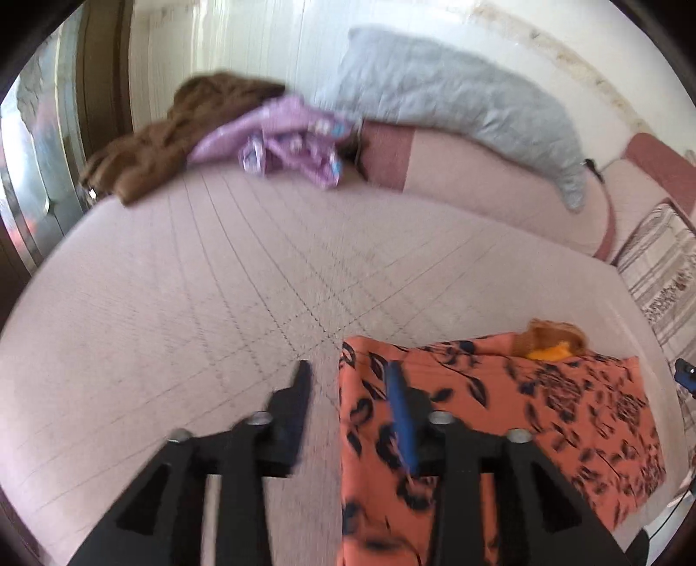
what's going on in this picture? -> a gripper is reaching over a bed with a light quilted cover, with a floral cloth in front and some pillows and crumpled fabric at the back.
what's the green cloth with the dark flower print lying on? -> the cloth with the dark flower print is actually orange, and it's lying on the bed.
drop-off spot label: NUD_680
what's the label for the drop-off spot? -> it's NUD_680
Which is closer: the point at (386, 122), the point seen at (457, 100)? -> The point seen at (457, 100)
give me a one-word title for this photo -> bed
